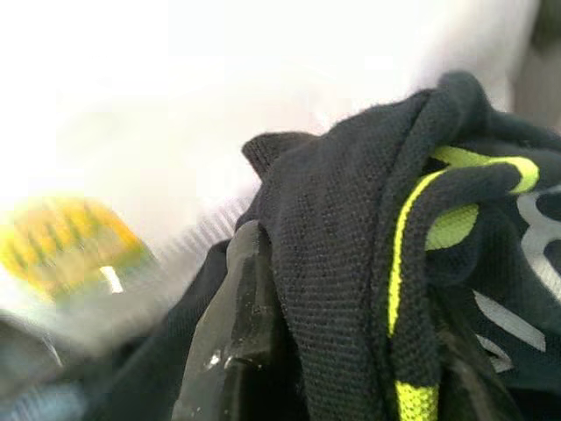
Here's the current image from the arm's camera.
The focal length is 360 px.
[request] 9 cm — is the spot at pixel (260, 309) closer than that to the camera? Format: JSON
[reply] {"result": true}
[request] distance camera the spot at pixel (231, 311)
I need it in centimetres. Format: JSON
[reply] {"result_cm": 6.2}
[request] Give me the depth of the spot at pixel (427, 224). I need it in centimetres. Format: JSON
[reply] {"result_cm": 5.7}
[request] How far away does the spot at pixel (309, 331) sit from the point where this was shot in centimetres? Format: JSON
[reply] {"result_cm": 5.7}
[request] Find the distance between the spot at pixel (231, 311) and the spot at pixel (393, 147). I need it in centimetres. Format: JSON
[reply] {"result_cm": 4.0}
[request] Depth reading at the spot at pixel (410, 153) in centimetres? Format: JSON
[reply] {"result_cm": 6.1}
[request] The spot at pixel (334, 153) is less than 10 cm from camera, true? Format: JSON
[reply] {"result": true}
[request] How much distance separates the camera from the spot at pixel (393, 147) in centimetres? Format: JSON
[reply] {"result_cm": 6.2}
